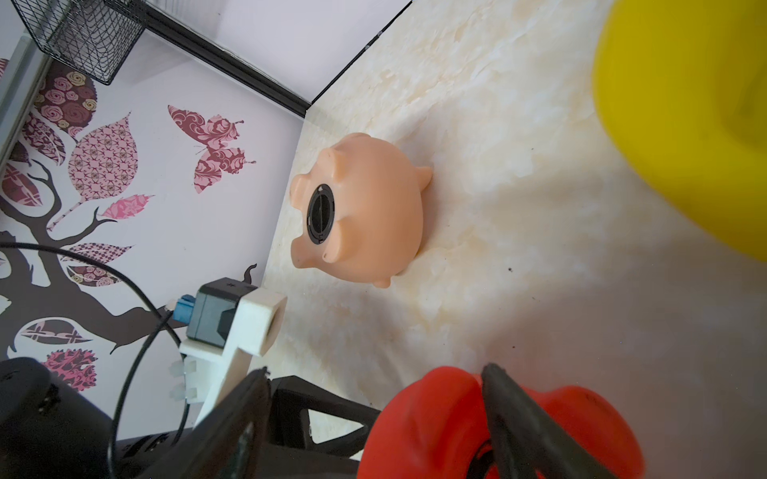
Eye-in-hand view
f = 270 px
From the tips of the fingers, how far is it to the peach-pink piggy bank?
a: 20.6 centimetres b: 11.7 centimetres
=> b: 11.7 centimetres
